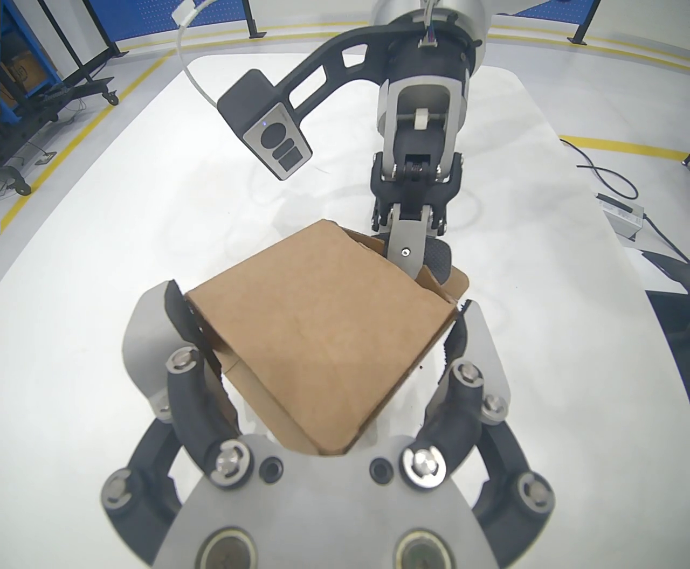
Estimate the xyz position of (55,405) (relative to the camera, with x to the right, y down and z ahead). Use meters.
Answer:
(-0.194, 0.082, 0.166)

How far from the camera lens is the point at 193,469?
0.489 ft

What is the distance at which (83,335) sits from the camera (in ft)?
0.633

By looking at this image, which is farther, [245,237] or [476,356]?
[245,237]

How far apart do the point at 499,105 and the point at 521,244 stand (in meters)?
0.277

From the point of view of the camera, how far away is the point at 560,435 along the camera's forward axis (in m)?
0.152

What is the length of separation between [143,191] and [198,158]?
0.074 m

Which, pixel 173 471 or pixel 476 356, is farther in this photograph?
pixel 173 471

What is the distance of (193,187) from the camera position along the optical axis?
0.908ft

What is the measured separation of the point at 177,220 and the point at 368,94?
12.99 inches

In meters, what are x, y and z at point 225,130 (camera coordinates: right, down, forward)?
(-0.138, -0.211, 0.334)

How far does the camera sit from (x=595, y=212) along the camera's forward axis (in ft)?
0.829

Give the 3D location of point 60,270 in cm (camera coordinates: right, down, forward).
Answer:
(-25.2, -1.7, 22.5)

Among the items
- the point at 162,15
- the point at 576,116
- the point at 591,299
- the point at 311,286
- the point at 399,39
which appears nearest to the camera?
the point at 311,286

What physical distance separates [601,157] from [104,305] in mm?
2019

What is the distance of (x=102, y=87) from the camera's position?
1705 millimetres

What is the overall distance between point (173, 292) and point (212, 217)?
0.566 ft

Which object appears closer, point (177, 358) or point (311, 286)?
point (177, 358)

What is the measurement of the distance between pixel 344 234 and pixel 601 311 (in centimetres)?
22.6

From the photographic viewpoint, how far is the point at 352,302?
0.374 ft

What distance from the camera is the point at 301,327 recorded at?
108 millimetres

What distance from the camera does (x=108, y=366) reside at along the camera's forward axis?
18.1 centimetres

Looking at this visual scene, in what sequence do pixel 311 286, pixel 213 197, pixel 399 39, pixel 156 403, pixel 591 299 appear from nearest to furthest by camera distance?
pixel 156 403 < pixel 311 286 < pixel 399 39 < pixel 591 299 < pixel 213 197
